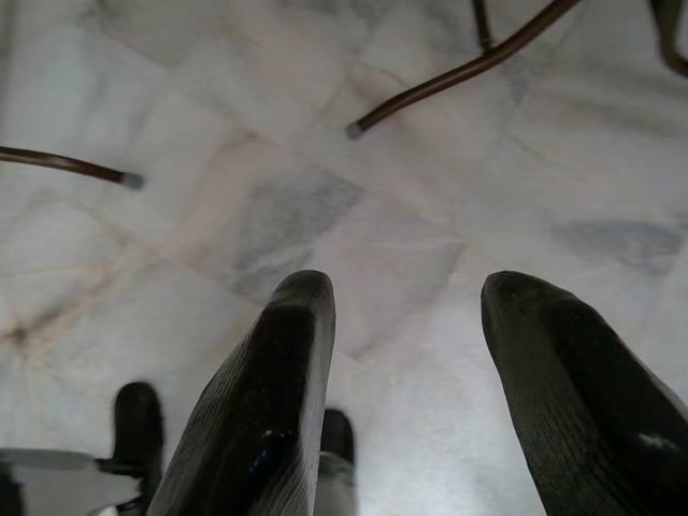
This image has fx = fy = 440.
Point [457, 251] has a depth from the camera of 26.5 inches.
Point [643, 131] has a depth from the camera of 31.4 inches.
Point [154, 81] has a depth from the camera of 33.1 inches.
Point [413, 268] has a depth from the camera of 26.4 inches.
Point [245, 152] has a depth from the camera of 29.8 inches.
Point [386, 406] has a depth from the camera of 24.6 inches.
